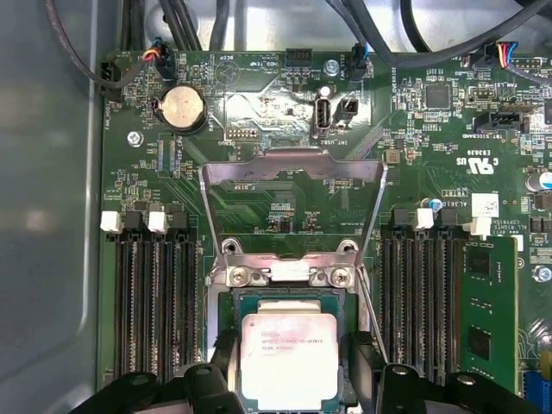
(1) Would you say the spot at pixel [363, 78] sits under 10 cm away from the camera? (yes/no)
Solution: no
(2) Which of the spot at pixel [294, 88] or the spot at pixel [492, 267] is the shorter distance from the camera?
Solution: the spot at pixel [492, 267]
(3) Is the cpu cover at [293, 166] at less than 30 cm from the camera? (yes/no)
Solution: yes
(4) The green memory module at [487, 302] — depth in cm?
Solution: about 13.9 cm
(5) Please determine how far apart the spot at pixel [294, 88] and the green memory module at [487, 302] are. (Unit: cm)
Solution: about 12.7 cm
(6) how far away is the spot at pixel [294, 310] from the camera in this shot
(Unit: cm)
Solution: about 15.4 cm
